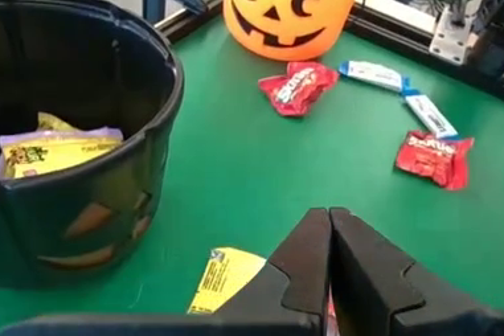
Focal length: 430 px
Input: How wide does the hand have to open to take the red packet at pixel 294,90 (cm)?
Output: 7.3 cm
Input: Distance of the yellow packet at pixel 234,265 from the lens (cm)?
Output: 31.8 cm
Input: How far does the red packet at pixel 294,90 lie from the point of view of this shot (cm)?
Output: 46.4 cm
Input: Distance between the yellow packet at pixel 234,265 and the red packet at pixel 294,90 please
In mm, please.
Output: 215 mm
